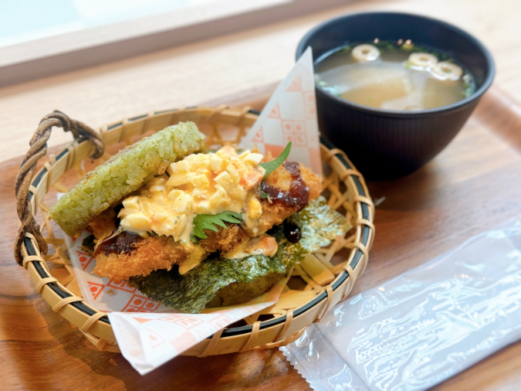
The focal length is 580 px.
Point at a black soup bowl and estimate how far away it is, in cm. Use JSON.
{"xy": [387, 127], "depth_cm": 31.4}
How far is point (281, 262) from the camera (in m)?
0.290
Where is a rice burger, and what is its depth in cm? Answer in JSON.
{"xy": [197, 219], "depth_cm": 26.5}
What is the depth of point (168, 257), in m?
0.266
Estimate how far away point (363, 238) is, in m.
0.287
